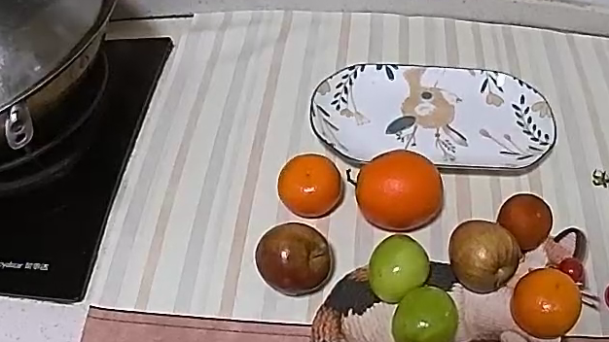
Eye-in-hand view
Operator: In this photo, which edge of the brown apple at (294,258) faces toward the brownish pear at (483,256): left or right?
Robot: right
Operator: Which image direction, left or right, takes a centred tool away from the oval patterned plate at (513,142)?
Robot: left
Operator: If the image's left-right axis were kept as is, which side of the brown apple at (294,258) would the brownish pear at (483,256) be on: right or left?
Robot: right
